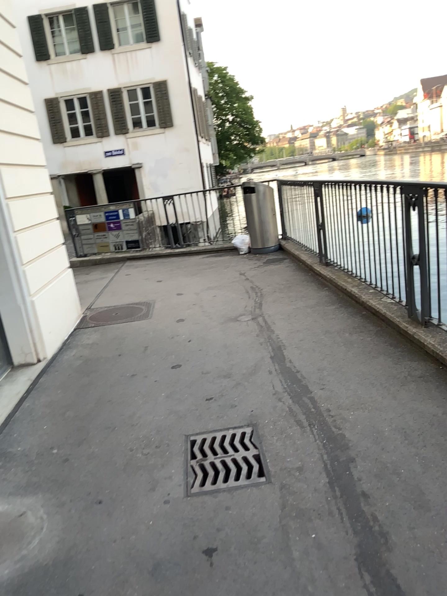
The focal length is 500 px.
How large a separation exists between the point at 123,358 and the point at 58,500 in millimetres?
1807

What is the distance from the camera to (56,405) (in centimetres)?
337

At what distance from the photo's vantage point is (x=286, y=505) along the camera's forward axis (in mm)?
2119

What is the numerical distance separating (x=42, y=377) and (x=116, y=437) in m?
1.34

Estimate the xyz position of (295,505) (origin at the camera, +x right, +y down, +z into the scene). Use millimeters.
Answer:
(304, 890, 2111)

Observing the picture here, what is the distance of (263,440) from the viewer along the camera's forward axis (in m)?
2.65

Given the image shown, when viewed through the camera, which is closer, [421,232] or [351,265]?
[421,232]

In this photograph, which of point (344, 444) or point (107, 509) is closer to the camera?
point (107, 509)

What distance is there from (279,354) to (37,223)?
262 centimetres

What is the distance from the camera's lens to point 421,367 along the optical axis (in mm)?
3164

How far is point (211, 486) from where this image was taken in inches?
91.4

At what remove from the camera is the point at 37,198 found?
4734 millimetres

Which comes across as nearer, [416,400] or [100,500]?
[100,500]

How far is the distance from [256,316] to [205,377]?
1.33 meters

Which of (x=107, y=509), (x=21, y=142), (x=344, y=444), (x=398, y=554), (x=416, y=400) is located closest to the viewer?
(x=398, y=554)

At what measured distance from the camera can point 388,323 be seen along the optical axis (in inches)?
158

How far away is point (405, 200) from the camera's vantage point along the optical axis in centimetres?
343

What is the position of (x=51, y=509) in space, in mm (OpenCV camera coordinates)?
(-802, 990, 2297)

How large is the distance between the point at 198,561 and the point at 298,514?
45 centimetres

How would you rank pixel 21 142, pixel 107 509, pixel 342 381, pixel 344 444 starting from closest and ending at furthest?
pixel 107 509, pixel 344 444, pixel 342 381, pixel 21 142

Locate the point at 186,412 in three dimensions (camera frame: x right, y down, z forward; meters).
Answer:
(-0.24, 0.72, 3.07)

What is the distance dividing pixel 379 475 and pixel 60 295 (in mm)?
3693

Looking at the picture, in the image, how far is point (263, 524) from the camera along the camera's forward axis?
6.66 ft
